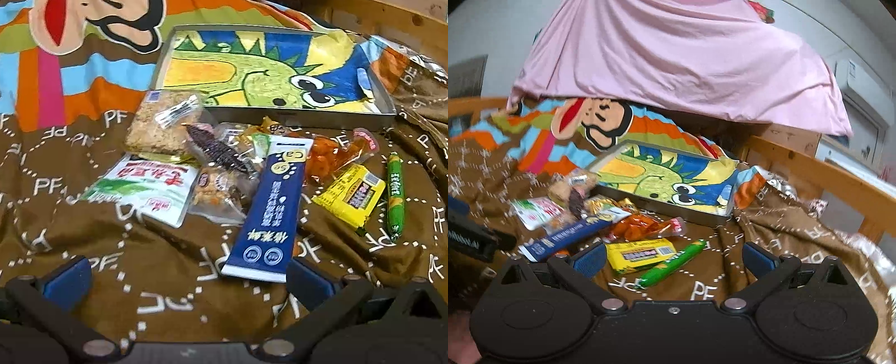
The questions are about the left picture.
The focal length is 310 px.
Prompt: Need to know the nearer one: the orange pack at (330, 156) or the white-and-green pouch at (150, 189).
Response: the white-and-green pouch

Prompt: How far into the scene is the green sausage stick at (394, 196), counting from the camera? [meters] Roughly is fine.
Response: 0.27 m

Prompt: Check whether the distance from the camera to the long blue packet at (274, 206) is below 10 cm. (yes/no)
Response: no

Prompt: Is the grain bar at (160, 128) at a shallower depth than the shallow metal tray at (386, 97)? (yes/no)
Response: yes

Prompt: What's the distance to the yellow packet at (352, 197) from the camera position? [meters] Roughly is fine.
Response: 0.28 m

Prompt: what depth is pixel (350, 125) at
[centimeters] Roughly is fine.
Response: 39 cm

